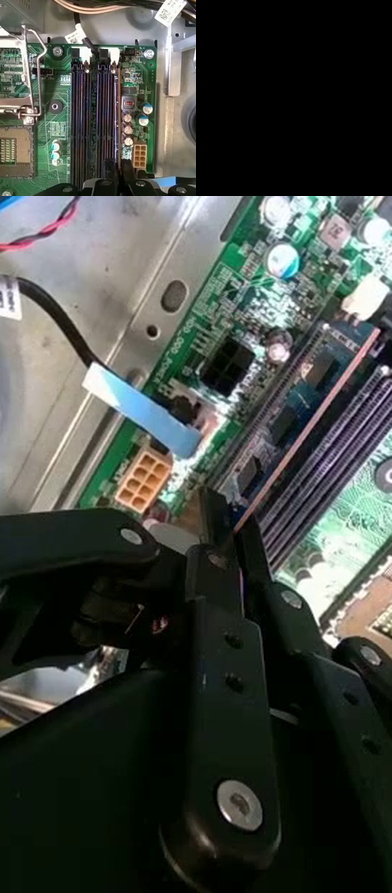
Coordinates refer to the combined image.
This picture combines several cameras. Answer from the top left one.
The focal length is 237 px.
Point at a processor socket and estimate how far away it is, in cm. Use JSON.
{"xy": [6, 151], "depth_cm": 18.9}
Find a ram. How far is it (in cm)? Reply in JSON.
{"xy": [117, 127], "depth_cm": 18.1}
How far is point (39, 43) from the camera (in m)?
0.184
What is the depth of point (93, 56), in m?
0.174
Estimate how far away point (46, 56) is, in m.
0.186
